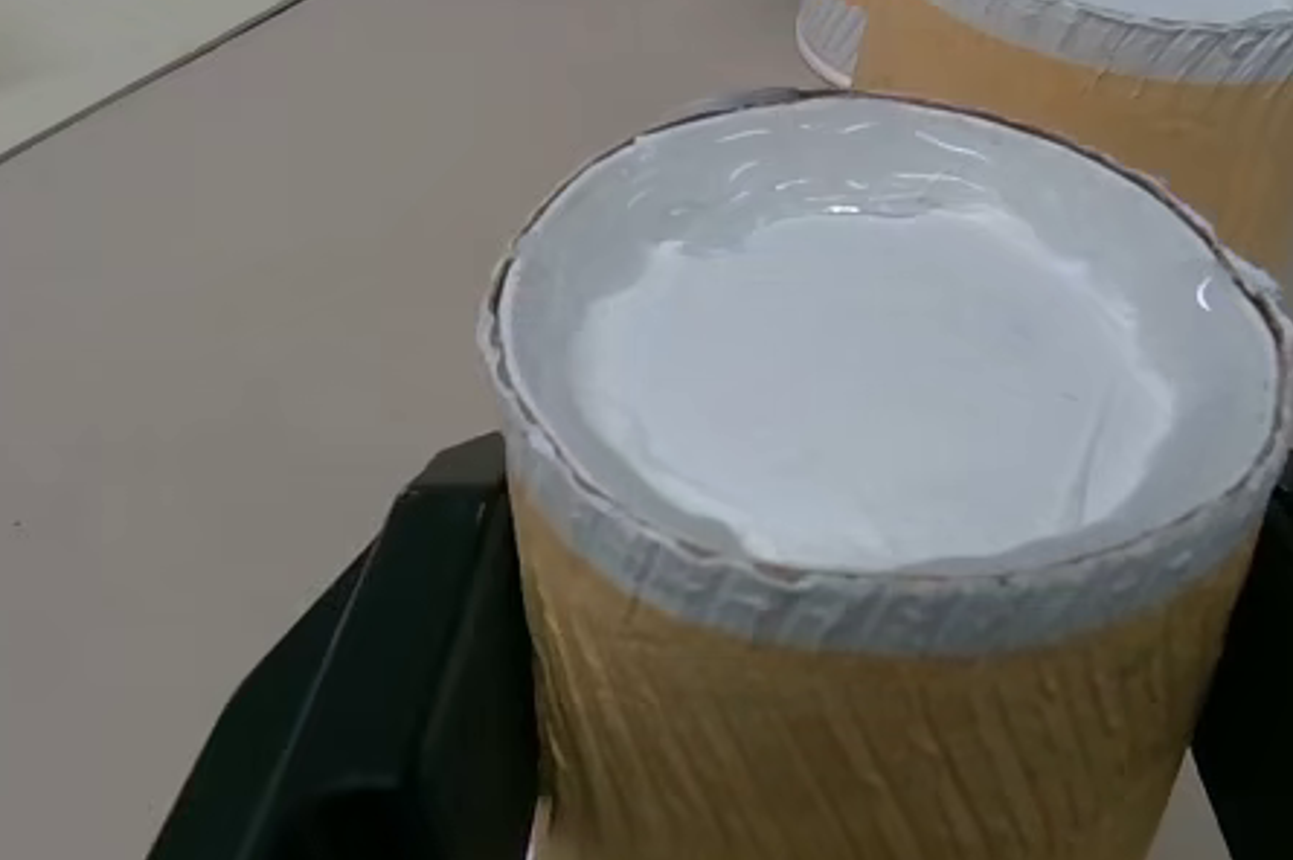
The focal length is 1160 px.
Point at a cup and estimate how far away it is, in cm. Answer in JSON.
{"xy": [899, 405], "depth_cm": 7.4}
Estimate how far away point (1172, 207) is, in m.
0.082
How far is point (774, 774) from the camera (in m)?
0.065
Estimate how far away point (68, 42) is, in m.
0.256
